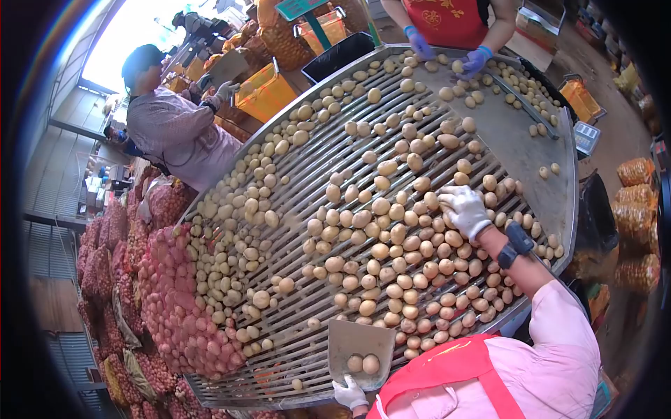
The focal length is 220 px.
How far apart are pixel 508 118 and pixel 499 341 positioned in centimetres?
58.1

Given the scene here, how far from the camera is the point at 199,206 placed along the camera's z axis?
2.214 ft

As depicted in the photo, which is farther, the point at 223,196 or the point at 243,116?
the point at 243,116

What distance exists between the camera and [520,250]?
30.3cm

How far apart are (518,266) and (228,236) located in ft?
2.61

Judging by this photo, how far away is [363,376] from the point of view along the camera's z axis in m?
0.48

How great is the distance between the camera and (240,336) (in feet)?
1.90

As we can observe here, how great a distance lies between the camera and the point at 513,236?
31.2cm

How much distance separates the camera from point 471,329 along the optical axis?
0.43m

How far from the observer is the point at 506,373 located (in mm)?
154

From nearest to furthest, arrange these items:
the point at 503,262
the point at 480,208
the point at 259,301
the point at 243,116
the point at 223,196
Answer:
the point at 503,262 → the point at 480,208 → the point at 259,301 → the point at 223,196 → the point at 243,116

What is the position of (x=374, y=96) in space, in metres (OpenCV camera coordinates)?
(0.077, -0.381, 0.578)

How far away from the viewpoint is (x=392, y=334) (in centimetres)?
44.7

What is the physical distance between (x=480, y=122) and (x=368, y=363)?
28.99 inches

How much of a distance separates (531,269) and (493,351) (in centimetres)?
17.8

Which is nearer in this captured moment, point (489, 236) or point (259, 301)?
point (489, 236)

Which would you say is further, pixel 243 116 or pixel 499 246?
pixel 243 116

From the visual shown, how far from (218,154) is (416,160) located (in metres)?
0.81

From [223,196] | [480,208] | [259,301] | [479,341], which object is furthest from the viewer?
[223,196]

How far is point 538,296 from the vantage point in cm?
23.9

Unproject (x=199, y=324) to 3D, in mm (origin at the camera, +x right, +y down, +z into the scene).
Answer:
(-519, 358, 541)

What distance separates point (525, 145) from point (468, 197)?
0.965 ft

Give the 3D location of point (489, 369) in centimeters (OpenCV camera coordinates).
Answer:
(18.2, 19.3, 18.1)
